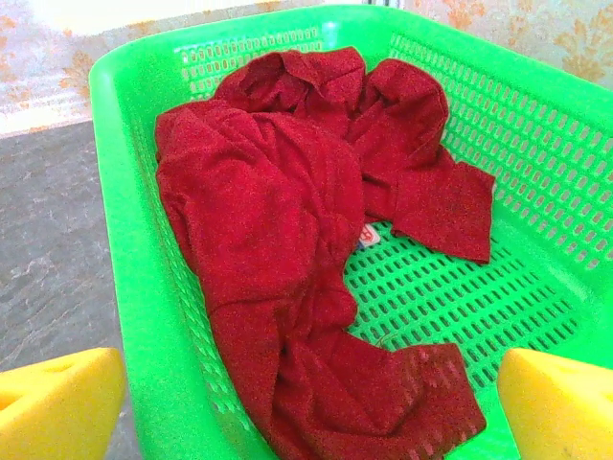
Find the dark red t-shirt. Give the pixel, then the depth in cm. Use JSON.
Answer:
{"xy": [278, 220], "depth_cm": 20.7}

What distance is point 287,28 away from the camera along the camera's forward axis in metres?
0.322

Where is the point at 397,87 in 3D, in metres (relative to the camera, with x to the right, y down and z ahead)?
(0.074, -0.120, 0.321)

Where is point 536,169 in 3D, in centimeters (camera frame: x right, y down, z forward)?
(14.6, -3.7, 24.0)

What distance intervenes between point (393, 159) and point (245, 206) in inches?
5.65

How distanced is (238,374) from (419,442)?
80 millimetres

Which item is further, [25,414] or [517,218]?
[517,218]

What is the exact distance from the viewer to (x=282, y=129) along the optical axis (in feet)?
0.866

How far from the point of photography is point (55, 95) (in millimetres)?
404

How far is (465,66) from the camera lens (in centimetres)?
26.8

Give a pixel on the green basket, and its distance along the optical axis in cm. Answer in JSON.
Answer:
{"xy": [124, 192], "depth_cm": 16.4}

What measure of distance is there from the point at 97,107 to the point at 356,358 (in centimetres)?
20.6

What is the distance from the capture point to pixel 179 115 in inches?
9.88

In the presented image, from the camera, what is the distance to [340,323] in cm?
19.7

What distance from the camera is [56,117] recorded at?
415 millimetres

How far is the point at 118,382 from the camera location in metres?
0.091

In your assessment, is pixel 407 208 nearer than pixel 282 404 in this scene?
No

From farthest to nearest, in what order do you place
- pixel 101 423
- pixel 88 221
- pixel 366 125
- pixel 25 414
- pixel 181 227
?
1. pixel 366 125
2. pixel 88 221
3. pixel 181 227
4. pixel 101 423
5. pixel 25 414

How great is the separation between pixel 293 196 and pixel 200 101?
0.394ft
